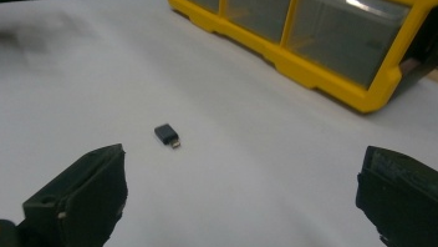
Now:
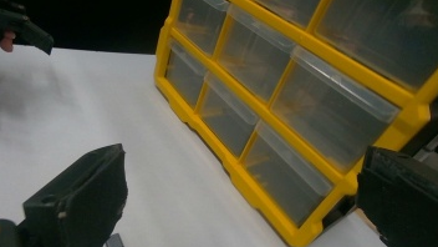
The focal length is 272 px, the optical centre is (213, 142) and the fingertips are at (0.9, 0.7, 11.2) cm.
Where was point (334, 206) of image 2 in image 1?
[417, 32]
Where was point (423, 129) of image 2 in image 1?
out of view
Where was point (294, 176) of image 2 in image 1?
[353, 26]
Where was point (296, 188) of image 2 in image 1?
[359, 40]
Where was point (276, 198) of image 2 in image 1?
[335, 67]
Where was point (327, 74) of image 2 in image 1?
out of view
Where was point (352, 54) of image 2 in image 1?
out of view
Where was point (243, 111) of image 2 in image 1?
out of view
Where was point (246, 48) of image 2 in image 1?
out of view
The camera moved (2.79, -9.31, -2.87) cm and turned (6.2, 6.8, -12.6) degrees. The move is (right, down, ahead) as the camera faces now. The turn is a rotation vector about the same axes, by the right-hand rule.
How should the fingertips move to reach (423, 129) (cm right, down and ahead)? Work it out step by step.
Same point in image 1: out of view, so can't triangulate
Depth ≈ 22.0 cm
Right of the camera ≈ 17.2 cm
Down from the camera ≈ -1.1 cm
From the fingertips = (right, down, depth) - fingertips = (17.2, -1.1, 22.0) - (0.9, 0.7, 11.2) = (16.3, -1.8, 10.8) cm
If I closed now, would that point be between the fingertips? no
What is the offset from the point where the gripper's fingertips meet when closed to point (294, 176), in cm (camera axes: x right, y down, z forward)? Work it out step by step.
Same point in image 1: (353, 26)
Lens distortion: small
Corrected for the turn = (353, 26) rotated by (-6.2, -6.8, 12.6) degrees = (327, 91)
Disparity in y = 91 - 176 = -85 px
Pixels from centre = 91 - 142 = -51 px
Depth = (focal length · move down - pixels from centre · move ahead) / disparity = (272 · (-9.31) - (-51) · (-2.87)) / (-85) = (-2532.32 - 146.37) / (-85) = -2678.69 / (-85) = 31.5 cm
Right of the camera = (x - centre x) · depth / focal length = (294 - 213) · 31.5 / 272 = 9.4 cm
Down from the camera = (y - centre y) · depth / focal length = (176 - 142) · 31.5 / 272 = 3.9 cm
From the fingertips = (right, down, depth) - fingertips = (9.4, 3.9, 31.5) - (0.9, 0.7, 11.2) = (8.5, 3.2, 20.3) cm
If I closed now, would that point be between the fingertips? no
